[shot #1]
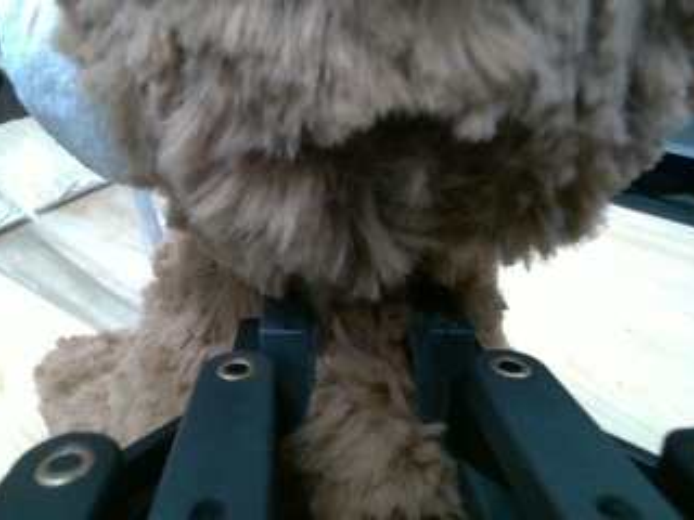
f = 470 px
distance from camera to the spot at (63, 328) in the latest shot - 0.287 metres
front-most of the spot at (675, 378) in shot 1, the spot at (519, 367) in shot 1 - the spot at (519, 367) in shot 1
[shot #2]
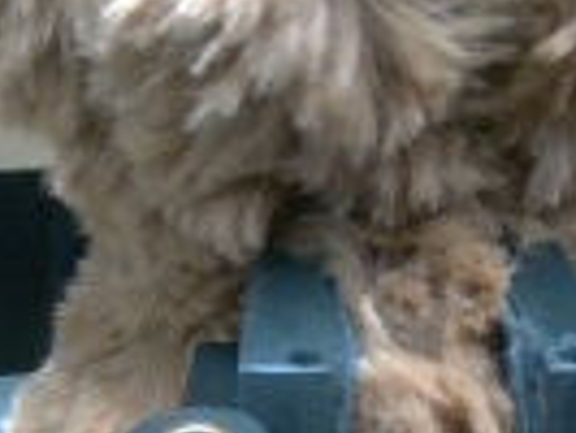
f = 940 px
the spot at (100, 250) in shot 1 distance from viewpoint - 0.356 metres
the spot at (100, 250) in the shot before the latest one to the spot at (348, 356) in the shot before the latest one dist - 0.338 metres
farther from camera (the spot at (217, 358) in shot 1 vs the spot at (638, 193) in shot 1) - the spot at (638, 193) in shot 1
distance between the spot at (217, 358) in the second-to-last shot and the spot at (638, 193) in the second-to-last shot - 2.238 metres
